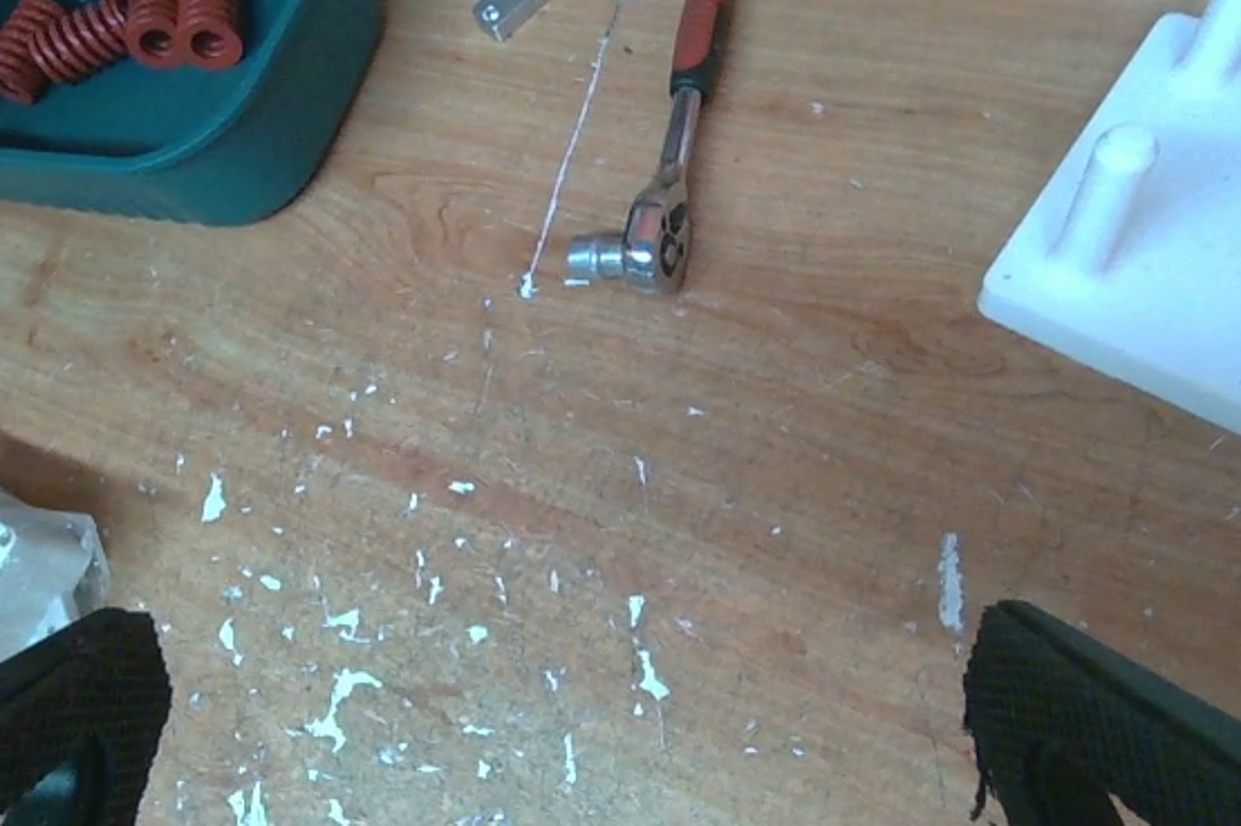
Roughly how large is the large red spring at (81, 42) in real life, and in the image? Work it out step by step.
Physical size: about 5.2 cm
Endpoints: (39, 65), (126, 19)
Size in the image = sqrt((126 - 39)^2 + (65 - 19)^2) = 98 px
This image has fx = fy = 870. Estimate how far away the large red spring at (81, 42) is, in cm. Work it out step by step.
Depth = focal length * physical size / size in the image = 870 * 5.2 / 98 = 46.2 cm
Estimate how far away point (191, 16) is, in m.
0.408
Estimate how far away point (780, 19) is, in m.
0.345
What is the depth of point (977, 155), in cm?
29.6
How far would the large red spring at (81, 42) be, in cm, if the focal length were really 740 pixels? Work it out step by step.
Depth = focal length * physical size / size in the image = 740 * 5.2 / 98 = 39.3 cm
